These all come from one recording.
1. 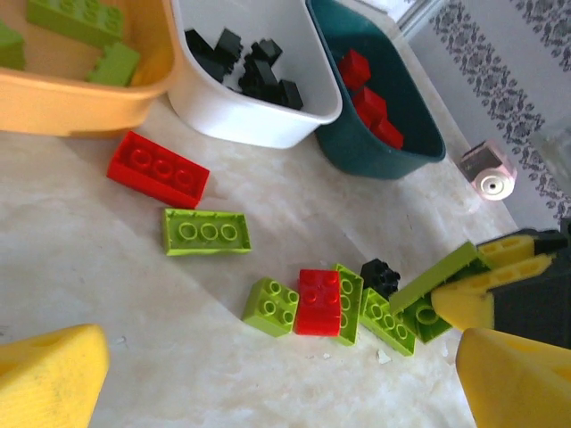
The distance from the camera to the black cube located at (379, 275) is 0.32 meters.
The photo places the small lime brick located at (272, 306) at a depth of 0.24 meters.
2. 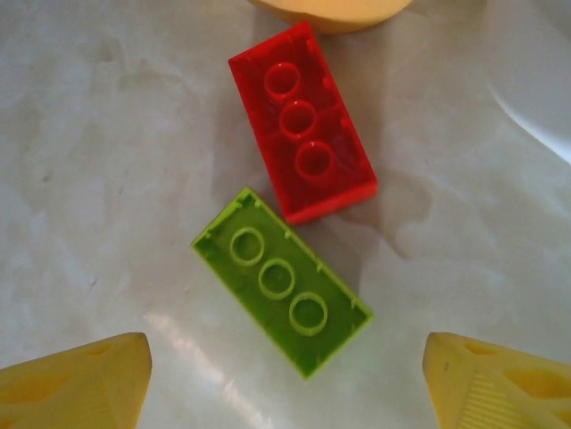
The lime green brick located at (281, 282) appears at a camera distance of 0.12 meters.
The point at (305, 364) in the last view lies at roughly 0.12 meters from the camera.
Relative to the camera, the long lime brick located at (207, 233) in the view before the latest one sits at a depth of 0.26 meters.
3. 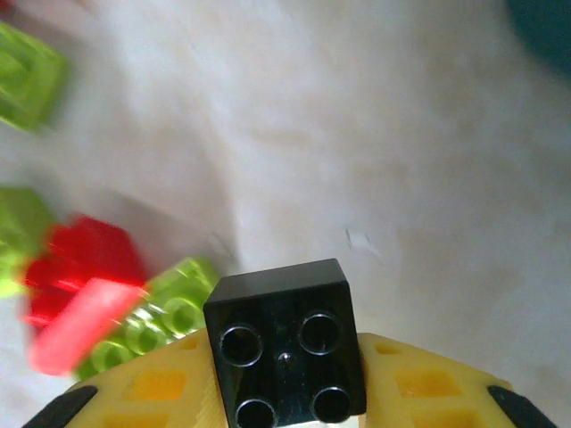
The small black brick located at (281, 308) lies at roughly 0.08 meters from the camera.
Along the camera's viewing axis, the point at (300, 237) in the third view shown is 0.13 meters out.
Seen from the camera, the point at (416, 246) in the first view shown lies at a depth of 0.41 meters.
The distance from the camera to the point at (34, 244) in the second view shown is 0.17 meters.
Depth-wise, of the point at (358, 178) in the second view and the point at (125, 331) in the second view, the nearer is the point at (358, 178) in the second view.
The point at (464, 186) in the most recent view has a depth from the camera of 0.12 meters.
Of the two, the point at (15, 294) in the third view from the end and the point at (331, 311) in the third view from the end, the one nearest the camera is the point at (15, 294) in the third view from the end.
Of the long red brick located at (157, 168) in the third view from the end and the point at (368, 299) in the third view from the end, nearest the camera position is the long red brick located at (157, 168) in the third view from the end.
